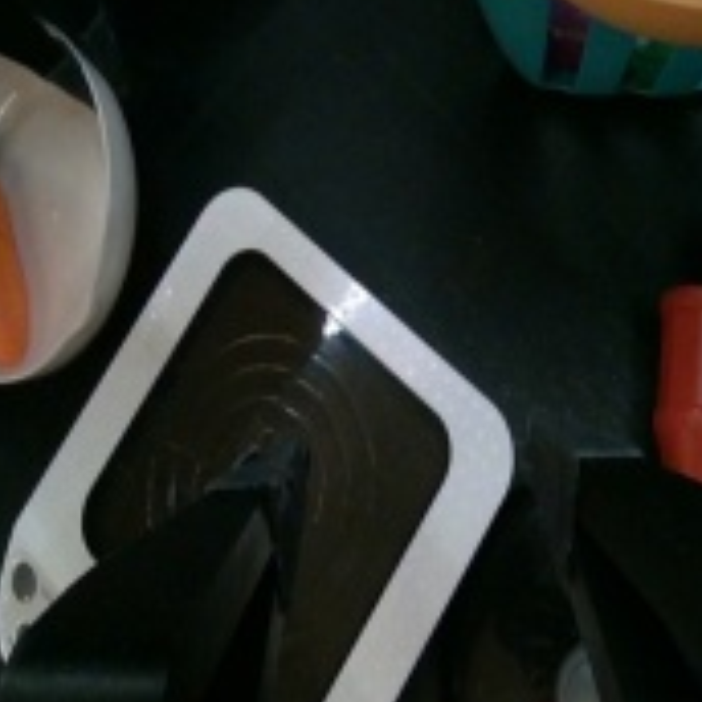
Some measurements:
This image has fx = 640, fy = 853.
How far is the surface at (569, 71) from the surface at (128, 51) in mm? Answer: 227 mm.
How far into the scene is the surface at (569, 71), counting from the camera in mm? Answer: 257 mm.
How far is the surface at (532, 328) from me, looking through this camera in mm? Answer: 264 mm.
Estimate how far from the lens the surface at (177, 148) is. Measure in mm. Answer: 325 mm.
